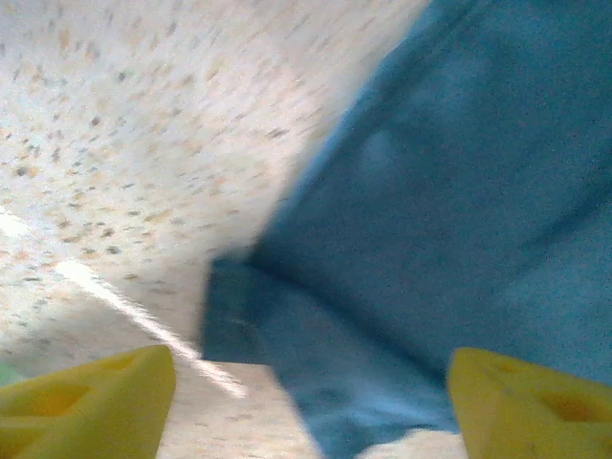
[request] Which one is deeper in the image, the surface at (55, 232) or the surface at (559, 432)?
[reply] the surface at (55, 232)
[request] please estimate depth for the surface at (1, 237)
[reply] 12.4 centimeters
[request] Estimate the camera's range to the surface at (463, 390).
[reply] 8.6 centimeters
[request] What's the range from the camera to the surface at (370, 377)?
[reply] 20.1 centimeters
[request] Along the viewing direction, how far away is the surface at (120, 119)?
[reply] 12.6 centimeters
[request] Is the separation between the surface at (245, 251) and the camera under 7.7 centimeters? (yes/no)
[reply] no
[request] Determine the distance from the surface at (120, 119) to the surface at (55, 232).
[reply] 4.6 centimeters
